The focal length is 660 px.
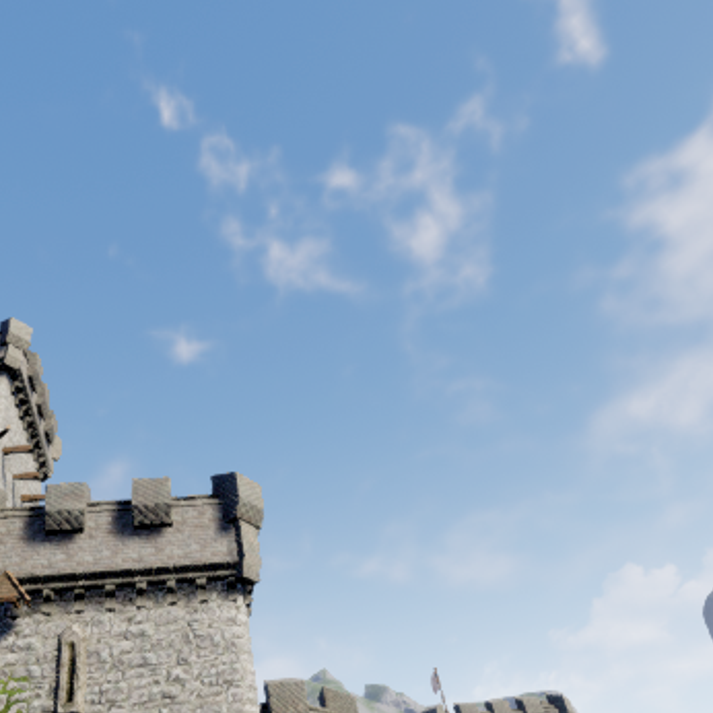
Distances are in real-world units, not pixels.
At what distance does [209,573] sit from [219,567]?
0.41m

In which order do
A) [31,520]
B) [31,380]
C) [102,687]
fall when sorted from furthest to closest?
[31,380] > [31,520] > [102,687]

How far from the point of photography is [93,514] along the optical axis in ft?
70.0

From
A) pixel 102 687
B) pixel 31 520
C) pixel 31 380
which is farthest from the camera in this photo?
pixel 31 380

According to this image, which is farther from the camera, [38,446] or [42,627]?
[38,446]

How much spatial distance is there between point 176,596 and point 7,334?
20565 mm

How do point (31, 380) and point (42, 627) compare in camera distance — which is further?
point (31, 380)

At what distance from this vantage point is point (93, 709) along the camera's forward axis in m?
17.1

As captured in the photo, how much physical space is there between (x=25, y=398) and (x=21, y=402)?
0.38 m

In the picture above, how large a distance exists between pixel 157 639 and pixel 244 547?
4.15 m

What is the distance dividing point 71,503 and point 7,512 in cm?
240

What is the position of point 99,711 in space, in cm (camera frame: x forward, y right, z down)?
(1712, -746, 1048)

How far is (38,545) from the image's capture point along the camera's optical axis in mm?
20071

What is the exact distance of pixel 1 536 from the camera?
2000 centimetres

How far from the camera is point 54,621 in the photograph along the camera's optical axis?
18.7m

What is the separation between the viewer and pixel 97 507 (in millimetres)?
21500

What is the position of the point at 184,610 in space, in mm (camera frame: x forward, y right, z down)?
(19901, -5582, 8360)

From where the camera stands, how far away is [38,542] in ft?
66.0

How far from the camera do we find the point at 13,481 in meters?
31.8

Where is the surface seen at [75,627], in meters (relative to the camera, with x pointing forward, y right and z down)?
(18.66, -8.84, 8.62)

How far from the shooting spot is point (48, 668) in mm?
17652

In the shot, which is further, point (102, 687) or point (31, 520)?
point (31, 520)

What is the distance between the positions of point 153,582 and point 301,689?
6.87 m
